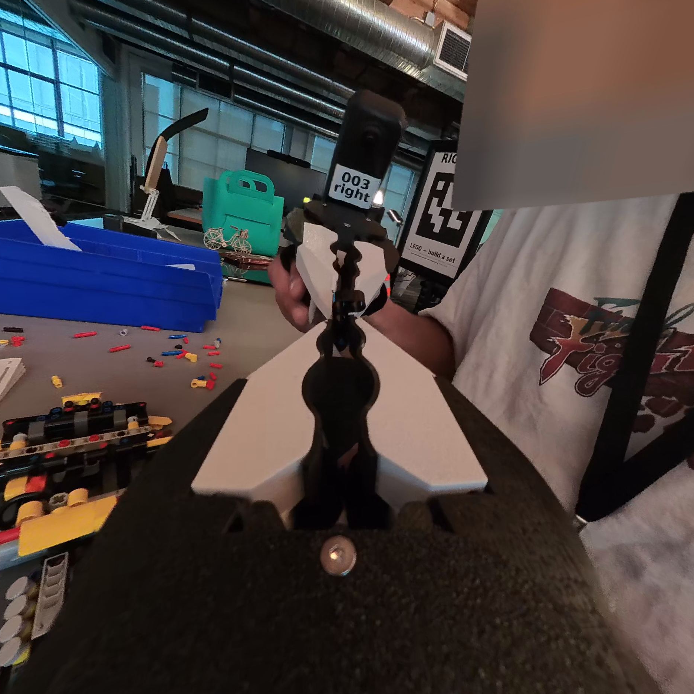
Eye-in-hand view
(1) Distance from camera to point (165, 394): does it exceed 0.77 m? Answer yes or no.
Solution: no
(2) Distance from camera to point (472, 393): does it exceed 0.4 m? Answer yes or no.
Solution: no
(3) Distance from camera to point (641, 383): does it exceed 0.3 m? Answer yes or no.
Solution: no
(4) Distance from camera to point (545, 367): does it exceed 0.2 m? Answer yes or no.
Solution: yes
(5) Distance from camera to point (142, 35): does it exceed 10 m? Answer yes or no.
Solution: no
